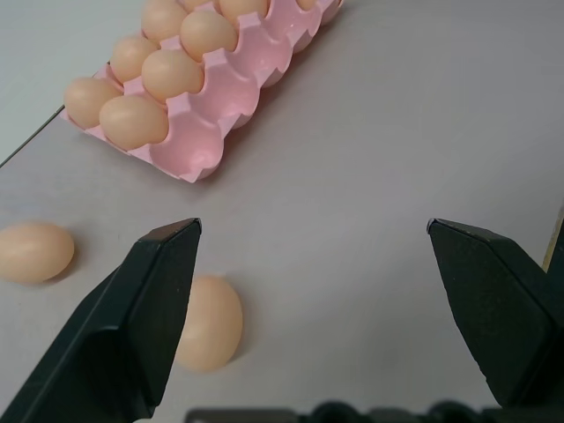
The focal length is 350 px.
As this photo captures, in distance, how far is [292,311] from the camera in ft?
0.59

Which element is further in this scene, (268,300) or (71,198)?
(71,198)

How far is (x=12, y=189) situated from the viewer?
26.4 centimetres

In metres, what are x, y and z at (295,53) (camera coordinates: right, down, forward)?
(0.011, -0.130, 0.281)

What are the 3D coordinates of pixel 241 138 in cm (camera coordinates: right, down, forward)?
(-2.9, -5.4, 25.1)

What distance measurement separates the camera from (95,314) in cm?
6.0

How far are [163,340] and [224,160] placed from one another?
0.18 metres

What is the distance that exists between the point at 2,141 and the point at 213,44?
0.20 m

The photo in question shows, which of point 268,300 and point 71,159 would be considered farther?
point 71,159

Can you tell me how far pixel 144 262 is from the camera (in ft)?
0.23

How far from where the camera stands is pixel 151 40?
27.1 centimetres

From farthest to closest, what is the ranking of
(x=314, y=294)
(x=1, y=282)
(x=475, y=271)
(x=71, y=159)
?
(x=71, y=159) → (x=1, y=282) → (x=314, y=294) → (x=475, y=271)

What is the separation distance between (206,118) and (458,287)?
7.63 inches

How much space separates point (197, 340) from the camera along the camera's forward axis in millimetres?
156

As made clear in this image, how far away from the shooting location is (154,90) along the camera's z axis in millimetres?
239

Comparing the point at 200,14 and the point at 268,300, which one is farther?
the point at 200,14

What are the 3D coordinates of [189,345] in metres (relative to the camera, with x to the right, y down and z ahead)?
(-0.042, 0.060, 0.156)

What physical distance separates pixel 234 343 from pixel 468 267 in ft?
0.38

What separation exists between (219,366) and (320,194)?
0.11 m

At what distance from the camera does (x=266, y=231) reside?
8.23 inches

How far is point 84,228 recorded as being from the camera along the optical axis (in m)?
0.23

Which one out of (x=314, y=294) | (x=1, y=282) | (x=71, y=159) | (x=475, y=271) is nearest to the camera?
(x=475, y=271)

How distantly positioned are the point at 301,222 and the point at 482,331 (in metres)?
0.14
